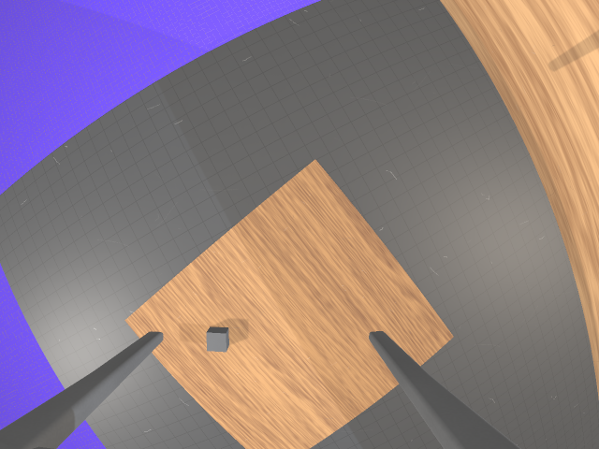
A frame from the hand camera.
Looking through the camera, the cube at (217, 339) is about 38.7 centimeters away.
The surface at (258, 327) lies at roughly 41.1 centimeters from the camera.
The depth of the surface at (267, 85) is 40.8 centimeters.
The depth at the surface at (237, 9) is 129.7 centimeters.
The estimated distance from the cube at (217, 339) to the surface at (284, 338) is 7.9 centimeters.
The distance between the camera and the surface at (284, 338) comes out to 41.3 centimeters.
The distance from the camera to the surface at (243, 183) is 40.9 centimeters.
